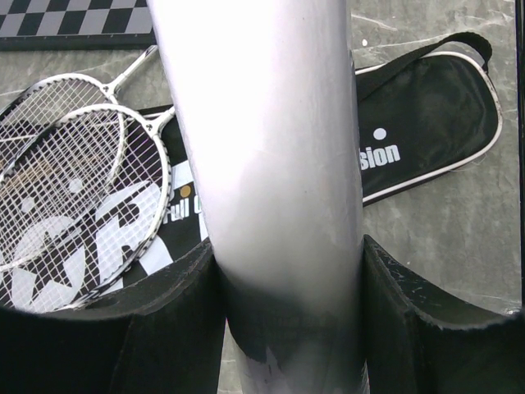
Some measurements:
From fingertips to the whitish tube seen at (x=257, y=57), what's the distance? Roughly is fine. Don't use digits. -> Nine centimetres
